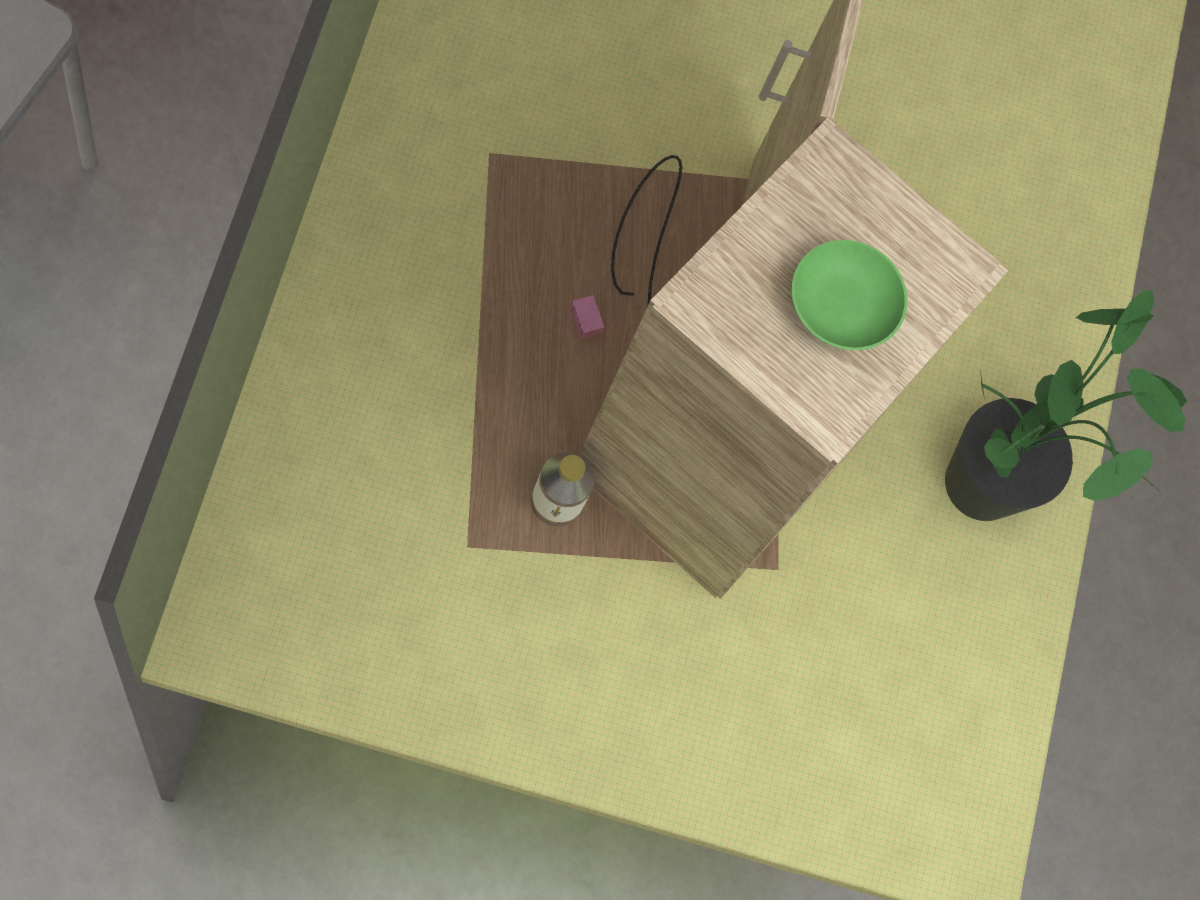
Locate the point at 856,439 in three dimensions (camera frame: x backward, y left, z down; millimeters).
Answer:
(-1982, -252, -10)

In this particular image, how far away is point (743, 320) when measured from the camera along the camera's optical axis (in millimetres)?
2004

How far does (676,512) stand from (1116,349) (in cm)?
53.2

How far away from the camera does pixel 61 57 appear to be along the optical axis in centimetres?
308.3

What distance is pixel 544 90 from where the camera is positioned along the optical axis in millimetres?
2666

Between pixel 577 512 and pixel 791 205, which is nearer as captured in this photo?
pixel 791 205

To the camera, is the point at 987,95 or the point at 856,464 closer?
the point at 856,464

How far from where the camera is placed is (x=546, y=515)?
245.0cm

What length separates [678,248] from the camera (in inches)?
103.28

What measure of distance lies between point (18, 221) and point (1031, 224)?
1.755m

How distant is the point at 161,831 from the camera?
125.50 inches

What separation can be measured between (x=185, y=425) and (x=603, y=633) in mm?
613

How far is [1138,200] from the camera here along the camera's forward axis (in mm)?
2754

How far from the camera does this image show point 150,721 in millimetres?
2570

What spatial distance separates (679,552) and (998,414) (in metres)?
0.428

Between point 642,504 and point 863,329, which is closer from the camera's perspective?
point 863,329

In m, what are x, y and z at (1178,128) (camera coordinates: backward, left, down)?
(-3.892, -1.117, -0.621)

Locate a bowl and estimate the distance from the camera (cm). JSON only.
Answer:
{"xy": [849, 295], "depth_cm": 202.6}
